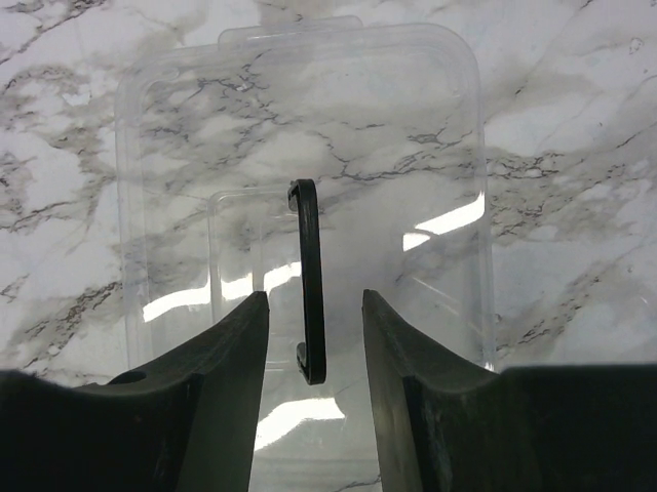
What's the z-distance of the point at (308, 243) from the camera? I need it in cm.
14.5 cm
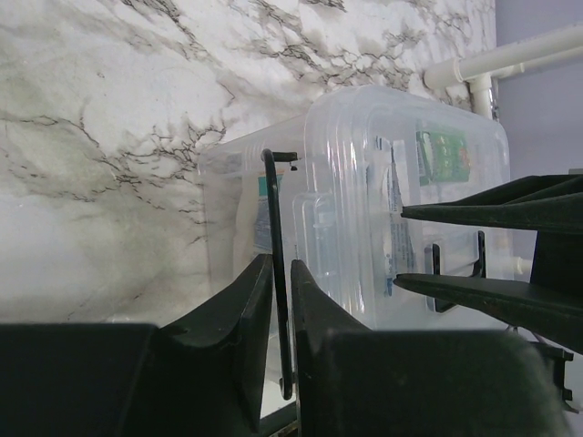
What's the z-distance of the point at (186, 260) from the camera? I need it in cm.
23.7 cm
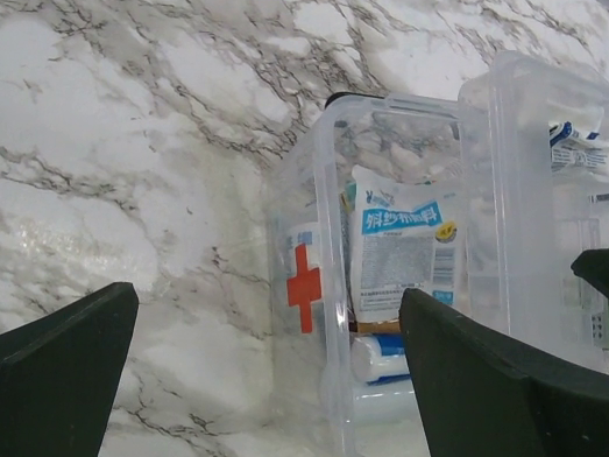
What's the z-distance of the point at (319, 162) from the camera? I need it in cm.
25.1 cm
